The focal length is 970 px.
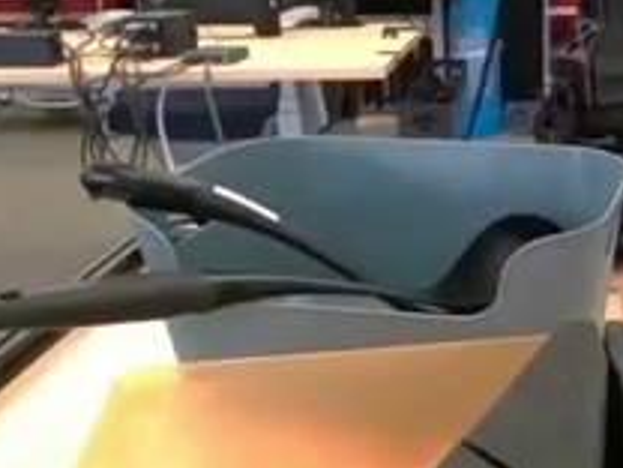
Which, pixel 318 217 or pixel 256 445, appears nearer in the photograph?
pixel 256 445

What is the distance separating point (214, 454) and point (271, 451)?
2.8cm

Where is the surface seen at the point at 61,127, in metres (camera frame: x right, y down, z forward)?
(-1.098, -0.487, 4.711)

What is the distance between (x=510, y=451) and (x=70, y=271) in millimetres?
3183

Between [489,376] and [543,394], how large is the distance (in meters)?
0.40

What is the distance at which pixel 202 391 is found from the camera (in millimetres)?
509

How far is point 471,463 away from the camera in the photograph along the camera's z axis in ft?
0.23

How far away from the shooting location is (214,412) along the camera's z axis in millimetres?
510

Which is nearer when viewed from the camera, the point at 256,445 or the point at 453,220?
the point at 256,445

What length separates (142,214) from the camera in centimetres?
57.1

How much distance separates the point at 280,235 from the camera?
57.1cm

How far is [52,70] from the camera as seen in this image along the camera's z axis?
88.50 inches

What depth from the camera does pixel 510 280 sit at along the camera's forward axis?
1.539 ft

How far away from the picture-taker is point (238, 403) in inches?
19.97

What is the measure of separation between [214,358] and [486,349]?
0.492 feet

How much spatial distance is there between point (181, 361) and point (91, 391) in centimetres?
8.5

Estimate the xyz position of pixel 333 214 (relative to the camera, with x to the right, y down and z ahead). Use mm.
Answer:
(18, -13, 676)

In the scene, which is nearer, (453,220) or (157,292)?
(157,292)

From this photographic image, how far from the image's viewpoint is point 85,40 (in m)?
2.40

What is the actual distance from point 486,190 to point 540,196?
3.8 centimetres

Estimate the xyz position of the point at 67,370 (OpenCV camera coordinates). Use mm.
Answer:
(-147, 84, 650)
